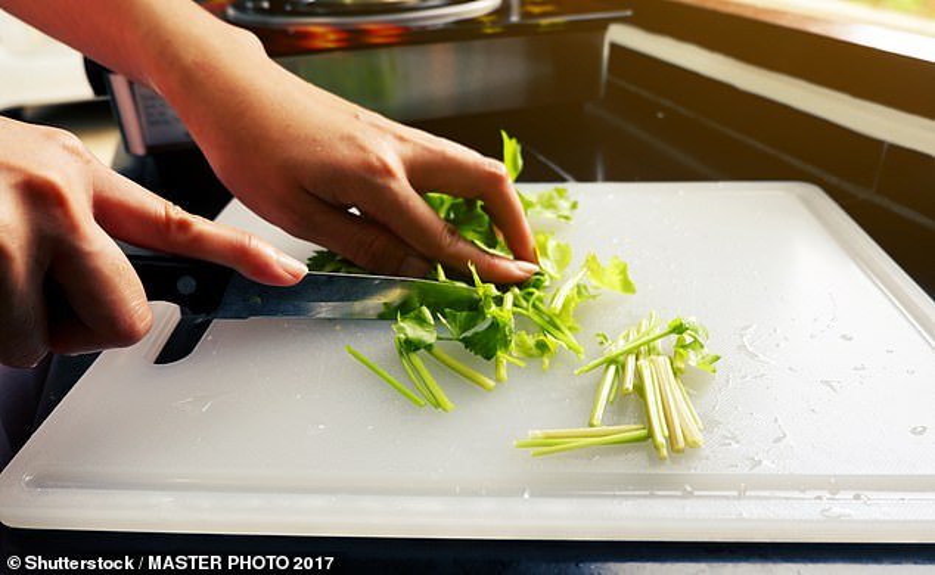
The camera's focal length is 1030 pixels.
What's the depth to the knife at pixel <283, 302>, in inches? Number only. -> 18.7
